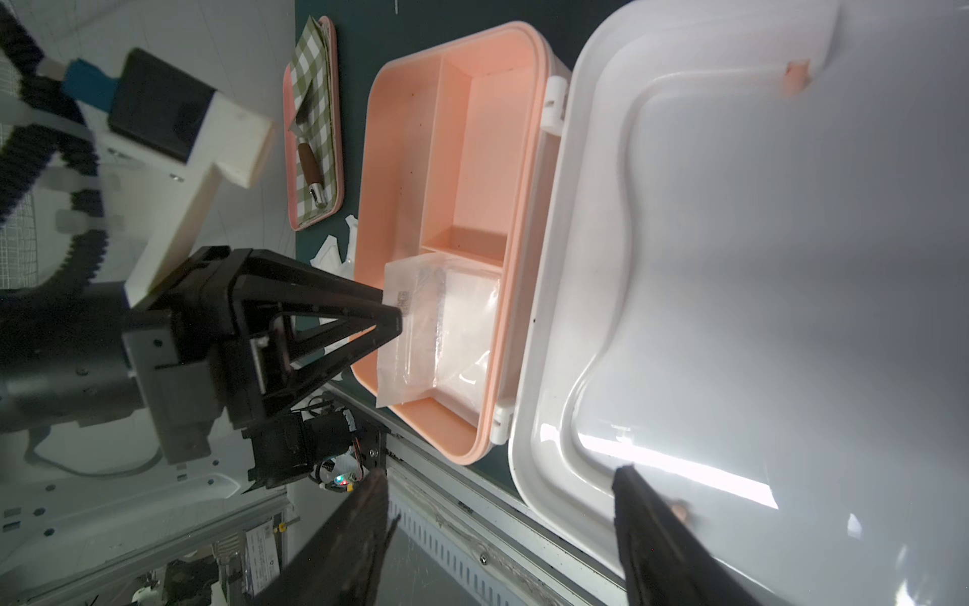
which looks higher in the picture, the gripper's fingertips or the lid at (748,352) the lid at (748,352)
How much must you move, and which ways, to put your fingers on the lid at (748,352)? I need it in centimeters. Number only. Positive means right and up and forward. [10.1, 1.0, 5.0]
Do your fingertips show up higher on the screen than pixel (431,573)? yes
